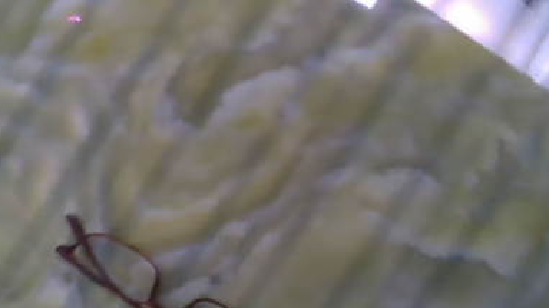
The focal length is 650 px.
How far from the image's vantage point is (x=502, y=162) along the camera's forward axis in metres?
0.35

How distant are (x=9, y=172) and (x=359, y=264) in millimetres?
198

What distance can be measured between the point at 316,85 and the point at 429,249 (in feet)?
0.36

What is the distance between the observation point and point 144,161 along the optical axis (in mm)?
353

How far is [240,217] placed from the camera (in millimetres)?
354

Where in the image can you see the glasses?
[141, 287]

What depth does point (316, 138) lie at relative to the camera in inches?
13.89

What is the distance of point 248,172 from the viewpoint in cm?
35.3

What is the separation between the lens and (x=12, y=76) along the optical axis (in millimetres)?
351

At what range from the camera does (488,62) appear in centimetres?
35.2

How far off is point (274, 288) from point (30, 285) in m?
0.14

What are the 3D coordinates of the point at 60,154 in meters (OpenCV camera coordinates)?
(-0.117, 0.000, 0.352)

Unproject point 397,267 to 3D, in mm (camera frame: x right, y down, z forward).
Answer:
(67, 62, 354)

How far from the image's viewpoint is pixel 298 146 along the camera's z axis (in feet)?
1.16

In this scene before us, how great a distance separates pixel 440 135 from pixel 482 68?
1.65 inches
